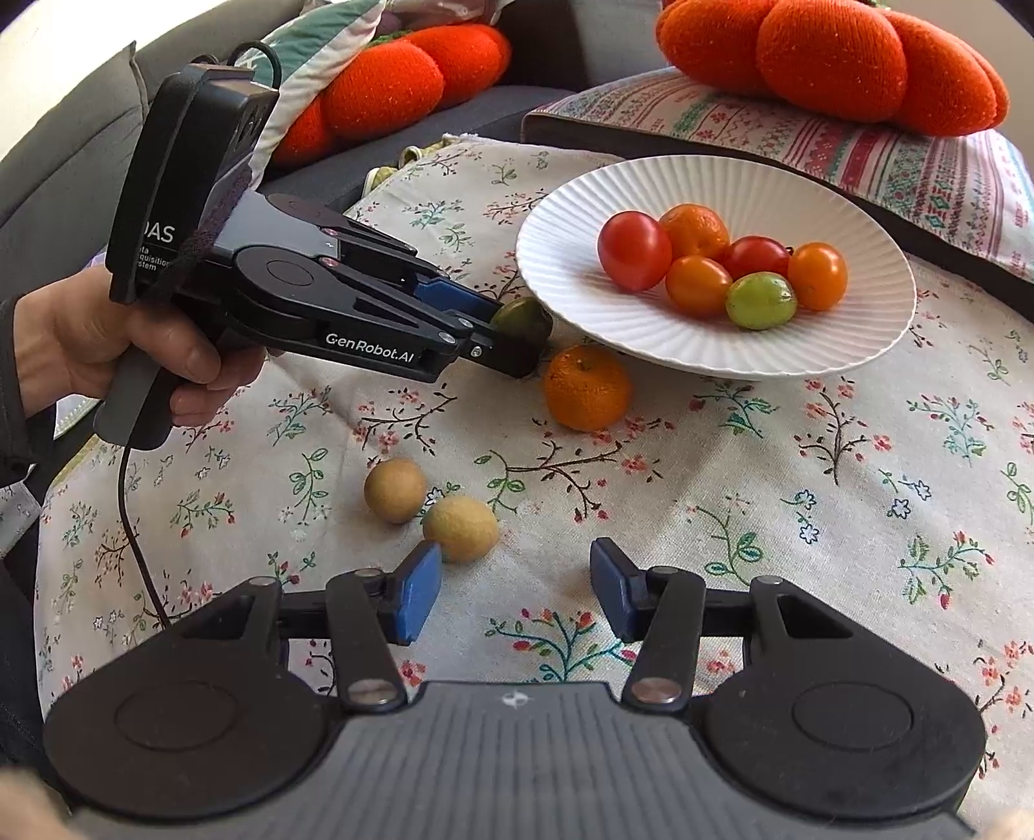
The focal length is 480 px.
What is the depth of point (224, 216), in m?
0.135
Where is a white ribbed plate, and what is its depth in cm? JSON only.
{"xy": [762, 199], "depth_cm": 25.0}
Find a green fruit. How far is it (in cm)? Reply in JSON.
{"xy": [759, 302], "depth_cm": 19.1}
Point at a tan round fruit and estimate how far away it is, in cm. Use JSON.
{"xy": [461, 523], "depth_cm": 17.1}
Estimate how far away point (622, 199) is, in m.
0.272
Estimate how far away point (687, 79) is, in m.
0.376
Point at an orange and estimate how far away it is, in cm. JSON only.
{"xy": [587, 383], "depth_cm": 19.1}
